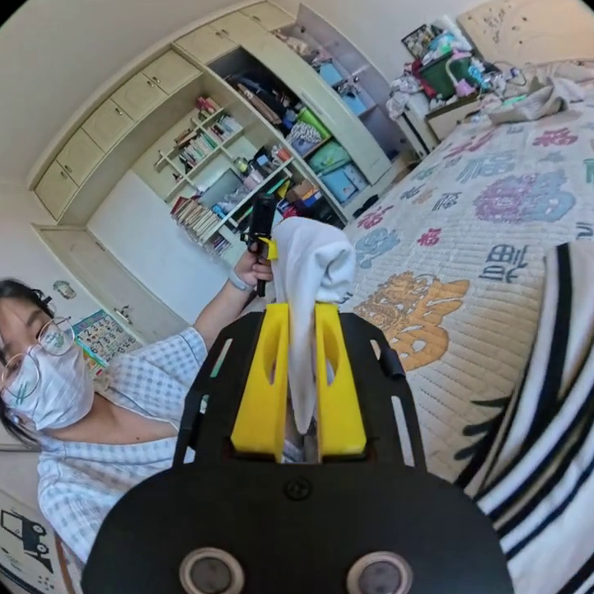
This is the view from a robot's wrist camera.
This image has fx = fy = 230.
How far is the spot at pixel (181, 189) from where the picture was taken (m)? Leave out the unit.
2.352
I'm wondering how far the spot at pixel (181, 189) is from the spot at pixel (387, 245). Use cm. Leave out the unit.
266.0
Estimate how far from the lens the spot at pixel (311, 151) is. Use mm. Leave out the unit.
2121
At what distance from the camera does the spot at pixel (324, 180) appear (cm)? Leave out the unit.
229.6
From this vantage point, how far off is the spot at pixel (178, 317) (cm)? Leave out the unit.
257.8
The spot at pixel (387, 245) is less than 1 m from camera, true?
Yes
